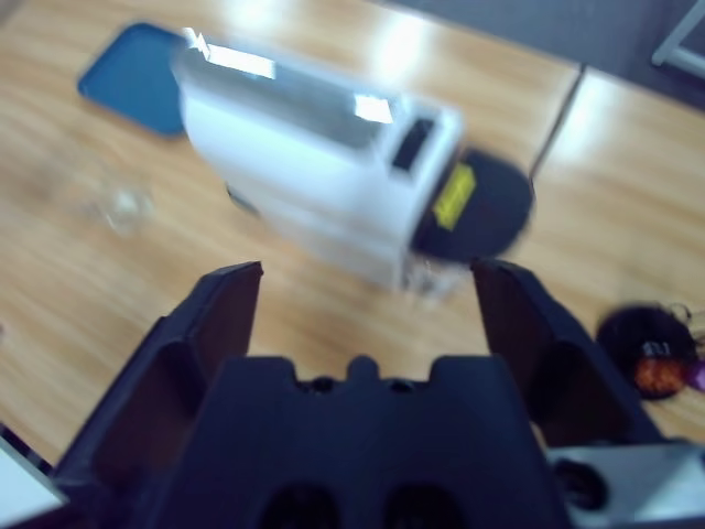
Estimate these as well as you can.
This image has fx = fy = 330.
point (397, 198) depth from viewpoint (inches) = 8.3
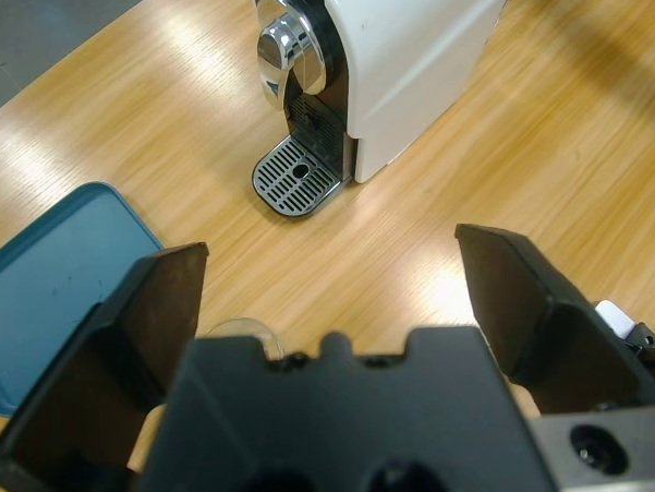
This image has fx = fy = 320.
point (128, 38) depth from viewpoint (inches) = 17.7
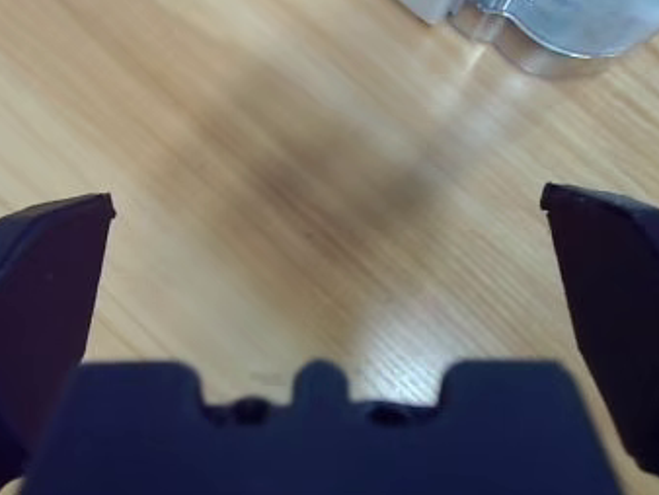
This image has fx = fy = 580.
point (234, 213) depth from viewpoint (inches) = 9.3
